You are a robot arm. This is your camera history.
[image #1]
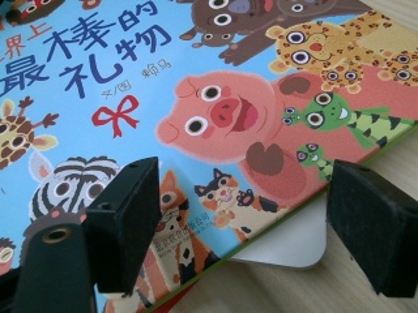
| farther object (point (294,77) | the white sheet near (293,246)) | Point (294,77) |
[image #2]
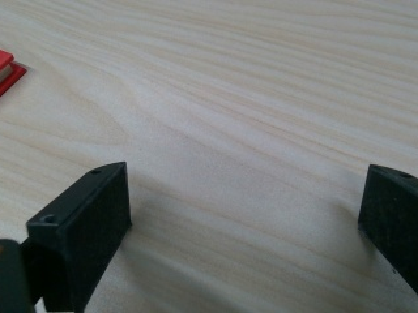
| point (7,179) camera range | 4.4in |
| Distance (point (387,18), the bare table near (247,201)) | 5.2in |
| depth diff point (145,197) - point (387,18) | -1.8in |
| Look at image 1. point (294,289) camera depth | 4.4in |
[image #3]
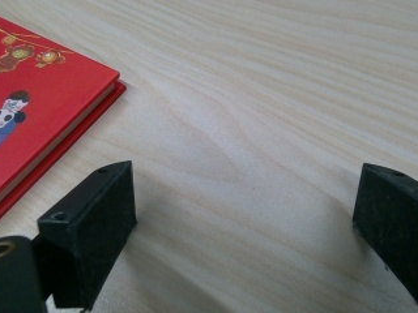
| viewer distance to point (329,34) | 5.9in |
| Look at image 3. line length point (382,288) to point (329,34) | 4.9in |
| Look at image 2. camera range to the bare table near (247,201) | 4.1in |
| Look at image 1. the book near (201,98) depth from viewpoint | 5.0in |
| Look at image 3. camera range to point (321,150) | 4.5in |
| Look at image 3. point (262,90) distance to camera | 5.1in |
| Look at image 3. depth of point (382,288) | 3.5in |
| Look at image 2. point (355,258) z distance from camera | 3.7in |
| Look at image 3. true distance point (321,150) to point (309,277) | 1.9in |
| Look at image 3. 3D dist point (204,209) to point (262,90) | 2.5in |
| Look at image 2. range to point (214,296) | 3.5in |
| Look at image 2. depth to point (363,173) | 4.2in |
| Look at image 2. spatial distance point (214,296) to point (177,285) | 0.5in |
